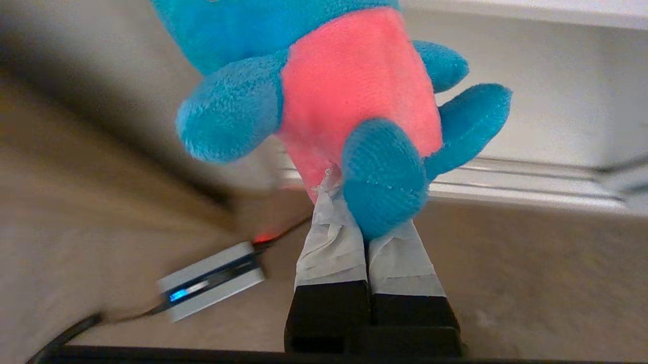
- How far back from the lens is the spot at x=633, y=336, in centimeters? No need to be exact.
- About 78cm
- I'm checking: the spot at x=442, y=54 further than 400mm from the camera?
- No
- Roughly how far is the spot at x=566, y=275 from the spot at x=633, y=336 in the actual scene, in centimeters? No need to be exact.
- About 20cm
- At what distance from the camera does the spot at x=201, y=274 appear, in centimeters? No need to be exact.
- About 73cm
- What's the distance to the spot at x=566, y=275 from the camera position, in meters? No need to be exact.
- About 0.81m
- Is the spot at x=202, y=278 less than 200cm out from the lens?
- Yes
